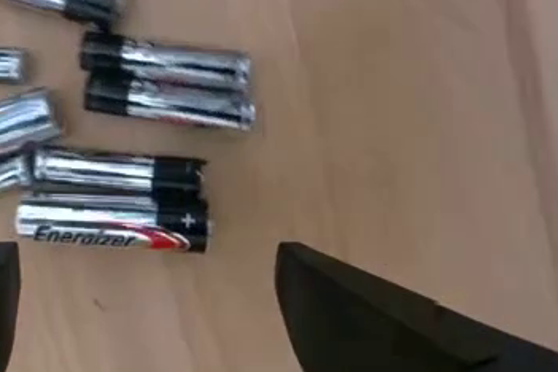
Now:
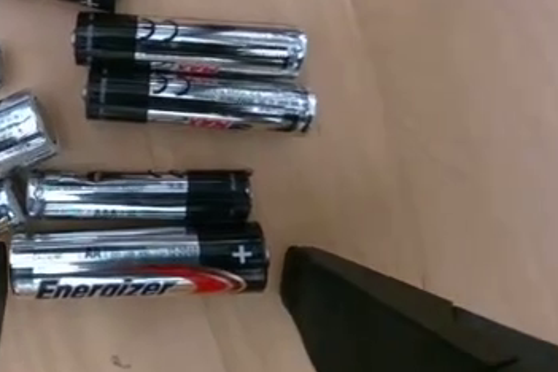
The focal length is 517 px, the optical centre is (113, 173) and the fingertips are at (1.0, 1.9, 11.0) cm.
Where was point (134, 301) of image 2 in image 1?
[108, 251]
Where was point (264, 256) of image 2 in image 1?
[205, 225]
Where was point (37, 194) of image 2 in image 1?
[43, 163]
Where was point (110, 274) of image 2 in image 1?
[89, 226]
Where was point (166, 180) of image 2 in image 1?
[139, 160]
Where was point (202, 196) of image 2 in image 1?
[164, 175]
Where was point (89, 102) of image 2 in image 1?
[86, 98]
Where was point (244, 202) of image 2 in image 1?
[195, 183]
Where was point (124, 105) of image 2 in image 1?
[111, 102]
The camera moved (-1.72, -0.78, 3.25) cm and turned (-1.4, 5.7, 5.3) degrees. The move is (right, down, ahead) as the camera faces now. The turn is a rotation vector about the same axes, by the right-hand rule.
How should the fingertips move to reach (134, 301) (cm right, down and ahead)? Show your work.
Match in image 1: (108, 251)
Lens distortion: small
With the camera's turn undone = (108, 251) rotated by (1.4, -5.7, -5.3) degrees = (63, 241)
Shift in x = 63 - 134 = -71 px
Pixels from centre = 63 - 113 = -50 px
Depth = (focal length * move right - pixels from centre * move ahead) / shift = (517 * (-1.72) - (-50) * 3.25) / (-71) = (-889.24 - (-162.5)) / (-71) = -726.74 / (-71) = 10.2 cm
Right of the camera = (x - centre x) * depth / focal length = (134 - 113) * 10.2 / 517 = 0.4 cm
Down from the camera = (y - centre y) * depth / focal length = (301 - 173) * 10.2 / 517 = 2.5 cm
Offset = (right, down, depth) - fingertips = (0.4, 2.5, 10.2) - (1.0, 1.9, 11.0) = (-0.6, 0.6, -0.8) cm
Between the fingers? yes
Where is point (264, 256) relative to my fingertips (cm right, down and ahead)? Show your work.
Match in image 1: (205, 225)
Lens distortion: small
With the camera's turn undone = (205, 225) rotated by (1.4, -5.7, -5.3) degrees = (156, 205)
Shift in x = 156 - 264 = -108 px
Pixels from centre = 156 - 113 = 43 px
Depth = (focal length * move right - pixels from centre * move ahead) / shift = (517 * (-1.72) - 43 * 3.25) / (-108) = (-889.24 - 139.75) / (-108) = -1028.99 / (-108) = 9.5 cm
Right of the camera = (x - centre x) * depth / focal length = (264 - 113) * 9.5 / 517 = 2.8 cm
Down from the camera = (y - centre y) * depth / focal length = (256 - 173) * 9.5 / 517 = 1.5 cm
Offset = (right, down, depth) - fingertips = (2.8, 1.5, 9.5) - (1.0, 1.9, 11.0) = (1.8, -0.4, -1.5) cm
Between the fingers? yes
